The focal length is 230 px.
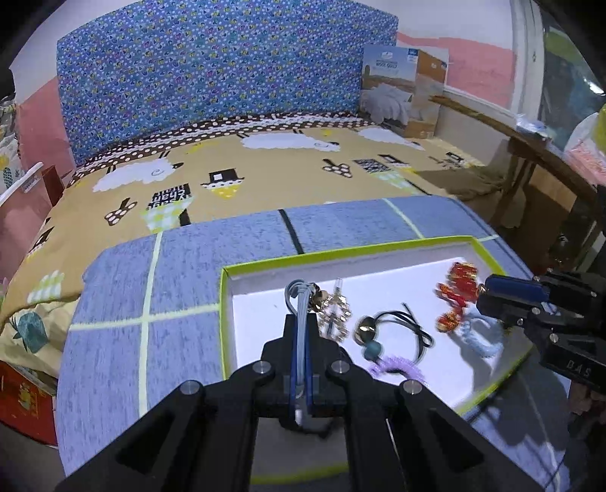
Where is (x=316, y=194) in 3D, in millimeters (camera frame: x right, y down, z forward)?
(35, -136, 468)

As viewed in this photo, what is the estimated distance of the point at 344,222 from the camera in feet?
0.897

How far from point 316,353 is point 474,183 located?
83.8 cm

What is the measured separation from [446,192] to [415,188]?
10.6cm

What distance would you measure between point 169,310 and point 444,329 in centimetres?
24.0

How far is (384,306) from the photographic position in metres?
0.191

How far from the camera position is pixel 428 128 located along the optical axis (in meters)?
1.012

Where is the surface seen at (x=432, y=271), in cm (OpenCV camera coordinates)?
(14.4, 1.2, 22.3)

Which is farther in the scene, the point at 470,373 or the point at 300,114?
the point at 300,114

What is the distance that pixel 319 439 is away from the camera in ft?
0.363

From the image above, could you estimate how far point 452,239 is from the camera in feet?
0.728

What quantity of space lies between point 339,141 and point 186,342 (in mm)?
866

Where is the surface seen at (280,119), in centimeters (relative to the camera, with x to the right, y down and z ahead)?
(-9.9, -70.9, 102.1)

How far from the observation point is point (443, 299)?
0.196 m

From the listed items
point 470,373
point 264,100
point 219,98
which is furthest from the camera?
point 264,100

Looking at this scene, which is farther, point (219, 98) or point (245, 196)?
point (219, 98)

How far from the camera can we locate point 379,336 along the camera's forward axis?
16.9 cm

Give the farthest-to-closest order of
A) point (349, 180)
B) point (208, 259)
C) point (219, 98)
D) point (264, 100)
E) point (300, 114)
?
1. point (300, 114)
2. point (264, 100)
3. point (219, 98)
4. point (349, 180)
5. point (208, 259)

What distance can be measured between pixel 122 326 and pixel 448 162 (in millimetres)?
1098

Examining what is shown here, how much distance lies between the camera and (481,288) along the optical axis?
0.140m

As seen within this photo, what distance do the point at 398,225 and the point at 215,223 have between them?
22.8 centimetres

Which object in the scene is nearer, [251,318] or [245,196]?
[251,318]

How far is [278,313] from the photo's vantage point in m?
0.185
